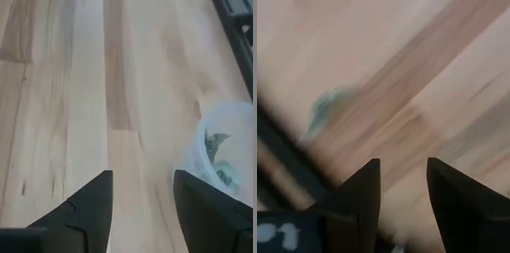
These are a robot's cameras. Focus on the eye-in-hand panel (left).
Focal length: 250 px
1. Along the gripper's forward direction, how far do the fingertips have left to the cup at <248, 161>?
Roughly 13.4cm
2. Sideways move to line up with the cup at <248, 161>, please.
Right: 12.3cm
